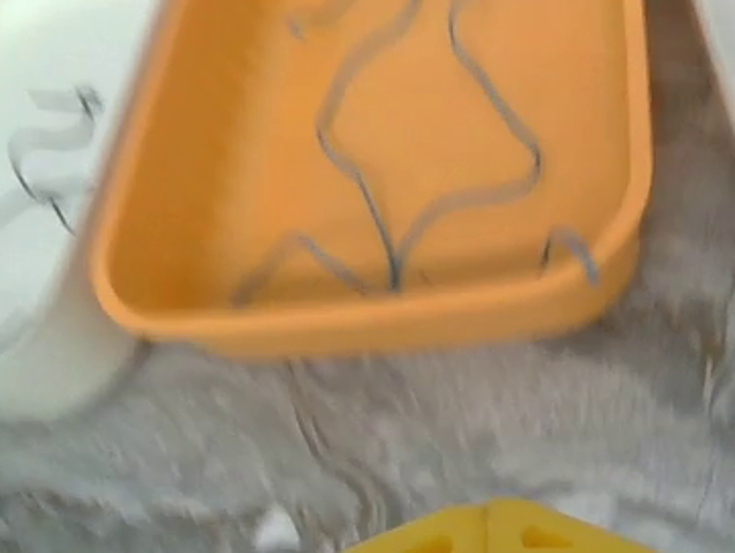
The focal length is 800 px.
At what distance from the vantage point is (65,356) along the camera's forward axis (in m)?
0.38

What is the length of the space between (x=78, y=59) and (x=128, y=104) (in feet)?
0.67

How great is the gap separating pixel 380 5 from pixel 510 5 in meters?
0.09

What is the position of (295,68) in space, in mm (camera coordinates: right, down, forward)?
(-42, -125, 480)

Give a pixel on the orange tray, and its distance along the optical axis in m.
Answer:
(354, 316), 0.299 m

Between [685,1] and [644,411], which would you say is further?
[685,1]

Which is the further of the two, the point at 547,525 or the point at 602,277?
the point at 602,277

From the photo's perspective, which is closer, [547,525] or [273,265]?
[547,525]

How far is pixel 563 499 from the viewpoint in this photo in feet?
1.00

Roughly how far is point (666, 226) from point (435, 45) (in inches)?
7.00

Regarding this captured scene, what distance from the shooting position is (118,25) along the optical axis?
1.923 ft

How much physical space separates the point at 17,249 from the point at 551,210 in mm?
328

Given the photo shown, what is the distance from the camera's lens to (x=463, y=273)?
366 mm

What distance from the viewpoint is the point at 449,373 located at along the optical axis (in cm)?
35.1

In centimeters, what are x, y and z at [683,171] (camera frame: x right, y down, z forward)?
(14.5, -4.8, 34.8)

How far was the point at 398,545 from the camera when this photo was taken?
0.08m

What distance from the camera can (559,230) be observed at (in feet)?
1.16

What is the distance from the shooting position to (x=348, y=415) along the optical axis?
0.36 metres
